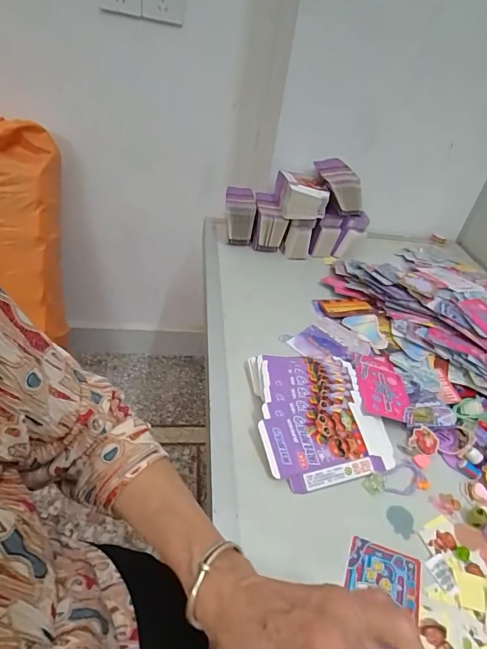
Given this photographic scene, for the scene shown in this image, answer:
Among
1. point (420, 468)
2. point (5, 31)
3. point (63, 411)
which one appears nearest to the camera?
point (63, 411)

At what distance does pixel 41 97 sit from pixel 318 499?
4.292 ft

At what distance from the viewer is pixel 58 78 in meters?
1.071

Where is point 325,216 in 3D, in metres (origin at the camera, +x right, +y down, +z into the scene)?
(0.168, -0.219, 0.809)

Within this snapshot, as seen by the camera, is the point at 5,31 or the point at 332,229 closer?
the point at 332,229

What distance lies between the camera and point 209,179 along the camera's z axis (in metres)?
1.232

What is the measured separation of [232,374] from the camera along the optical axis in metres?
0.544

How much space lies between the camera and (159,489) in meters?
0.309

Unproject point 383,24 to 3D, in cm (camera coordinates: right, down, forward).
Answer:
(17.7, -37.9, 50.1)

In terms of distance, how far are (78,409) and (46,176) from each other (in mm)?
786

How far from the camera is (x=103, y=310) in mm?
1422

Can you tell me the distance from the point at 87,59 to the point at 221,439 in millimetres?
1008

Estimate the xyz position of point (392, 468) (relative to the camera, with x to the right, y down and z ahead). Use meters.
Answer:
(0.172, 0.166, 0.459)

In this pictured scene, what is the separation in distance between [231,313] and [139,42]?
2.289 ft

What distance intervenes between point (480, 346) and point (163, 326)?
1053 mm

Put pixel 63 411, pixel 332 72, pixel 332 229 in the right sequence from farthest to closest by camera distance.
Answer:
1. pixel 332 229
2. pixel 332 72
3. pixel 63 411

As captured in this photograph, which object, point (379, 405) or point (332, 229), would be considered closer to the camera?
point (379, 405)

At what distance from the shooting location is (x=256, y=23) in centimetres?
66.6

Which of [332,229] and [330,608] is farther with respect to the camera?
[332,229]

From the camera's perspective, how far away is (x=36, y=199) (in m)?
0.914

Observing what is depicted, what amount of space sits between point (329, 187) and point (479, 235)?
20.31 inches

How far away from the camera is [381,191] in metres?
1.085

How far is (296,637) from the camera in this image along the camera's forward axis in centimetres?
21.6
